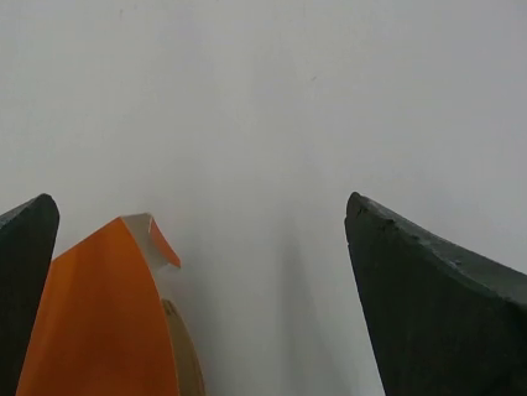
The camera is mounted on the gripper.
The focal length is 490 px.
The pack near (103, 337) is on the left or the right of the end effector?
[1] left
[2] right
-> 1
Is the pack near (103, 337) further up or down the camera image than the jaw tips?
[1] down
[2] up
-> 1
